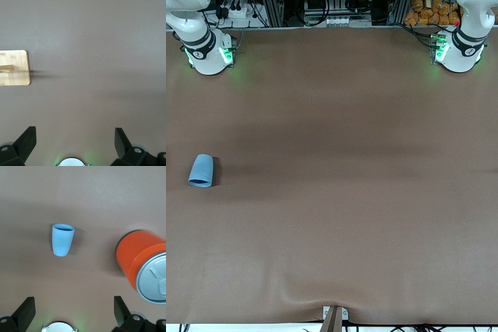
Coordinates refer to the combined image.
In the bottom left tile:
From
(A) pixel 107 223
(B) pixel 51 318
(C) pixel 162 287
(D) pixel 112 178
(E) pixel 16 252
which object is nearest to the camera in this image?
(C) pixel 162 287

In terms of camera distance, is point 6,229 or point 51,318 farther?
point 51,318

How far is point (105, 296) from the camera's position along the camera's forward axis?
631mm

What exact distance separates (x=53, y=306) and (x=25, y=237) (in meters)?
0.36

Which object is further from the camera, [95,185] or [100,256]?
[100,256]

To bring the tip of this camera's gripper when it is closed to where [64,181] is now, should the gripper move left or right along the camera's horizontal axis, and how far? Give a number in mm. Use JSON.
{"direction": "left", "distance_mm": 54}

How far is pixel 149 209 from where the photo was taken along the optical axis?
19.15 inches

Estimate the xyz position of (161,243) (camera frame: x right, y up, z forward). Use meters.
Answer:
(0.218, 0.015, 0.369)

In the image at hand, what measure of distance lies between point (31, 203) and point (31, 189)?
4.6cm

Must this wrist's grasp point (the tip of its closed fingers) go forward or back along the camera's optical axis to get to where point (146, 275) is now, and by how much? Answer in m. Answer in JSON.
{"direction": "forward", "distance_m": 0.195}

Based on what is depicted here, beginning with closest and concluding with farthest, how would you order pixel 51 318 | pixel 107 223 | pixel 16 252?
pixel 107 223
pixel 16 252
pixel 51 318

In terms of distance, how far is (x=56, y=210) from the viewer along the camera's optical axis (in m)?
0.49

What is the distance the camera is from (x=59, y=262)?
22.44 inches

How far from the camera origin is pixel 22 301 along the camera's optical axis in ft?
2.12

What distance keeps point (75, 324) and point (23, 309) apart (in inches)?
26.39

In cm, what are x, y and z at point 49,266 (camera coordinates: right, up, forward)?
(-14.2, -7.4, 57.6)

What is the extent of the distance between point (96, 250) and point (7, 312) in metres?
0.55

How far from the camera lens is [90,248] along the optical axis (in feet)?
1.79

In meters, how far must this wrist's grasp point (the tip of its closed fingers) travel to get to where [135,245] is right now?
0.32

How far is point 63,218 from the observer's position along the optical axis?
502 millimetres

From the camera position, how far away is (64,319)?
685mm

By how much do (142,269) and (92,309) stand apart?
1.341ft

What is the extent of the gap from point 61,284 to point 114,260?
0.856ft

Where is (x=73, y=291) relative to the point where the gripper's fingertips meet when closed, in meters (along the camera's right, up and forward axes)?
(-0.032, -0.137, 0.458)

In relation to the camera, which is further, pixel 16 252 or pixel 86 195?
pixel 16 252

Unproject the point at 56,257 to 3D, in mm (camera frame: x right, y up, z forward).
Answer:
(-111, -35, 561)

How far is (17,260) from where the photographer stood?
0.57 m
